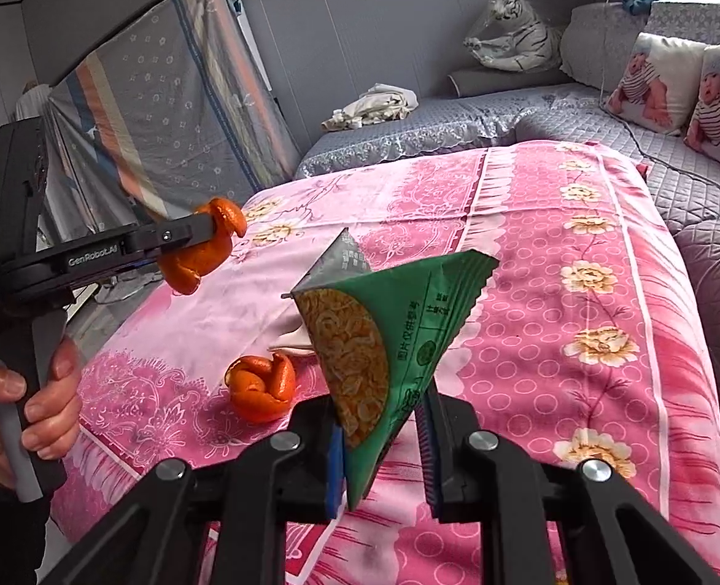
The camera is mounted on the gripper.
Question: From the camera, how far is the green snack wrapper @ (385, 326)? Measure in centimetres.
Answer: It's roughly 9.3 cm from the lens.

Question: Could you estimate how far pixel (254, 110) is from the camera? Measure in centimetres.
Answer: Pixel (254, 110) sits about 182.7 cm away.

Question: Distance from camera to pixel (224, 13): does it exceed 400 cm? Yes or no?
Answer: No

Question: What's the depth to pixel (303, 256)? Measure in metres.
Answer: It's about 0.497 m away.

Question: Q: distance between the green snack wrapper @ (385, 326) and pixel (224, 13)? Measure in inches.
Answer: Estimated: 88.7 in.

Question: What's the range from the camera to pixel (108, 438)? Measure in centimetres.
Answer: The depth is 31.2 cm.

